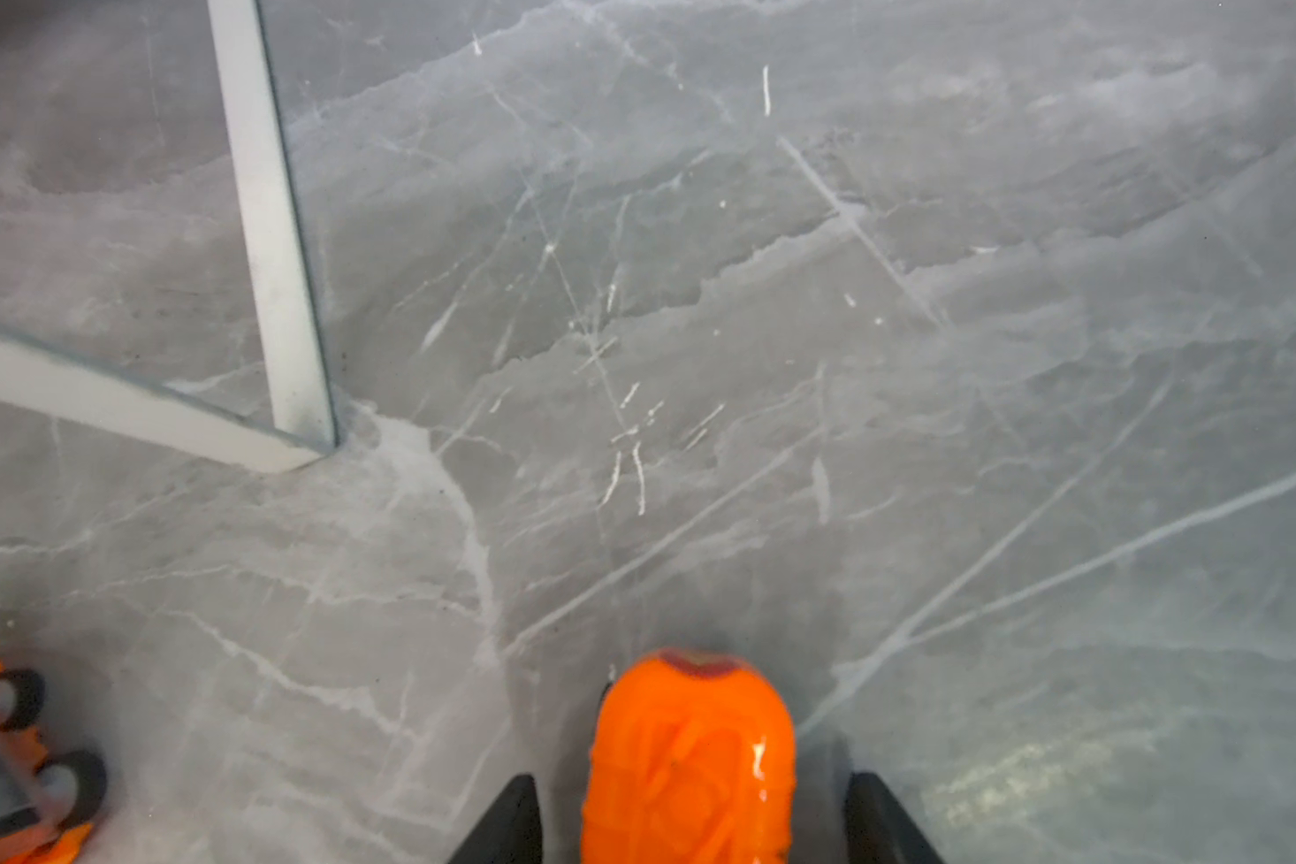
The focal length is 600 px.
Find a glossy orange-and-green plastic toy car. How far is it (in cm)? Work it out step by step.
Location: (683, 834)
Opposite edges: (581, 826), (790, 845)
Size in the image = √((790 - 581)² + (845 - 826)²) = 210 px
Physical size ≈ 2.5 cm
Depth = focal length × physical size / size in the image = 600 × 2.5 / 210 = 7.1 cm
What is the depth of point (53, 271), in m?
0.142
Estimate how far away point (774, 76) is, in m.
0.131
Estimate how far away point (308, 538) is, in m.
0.120
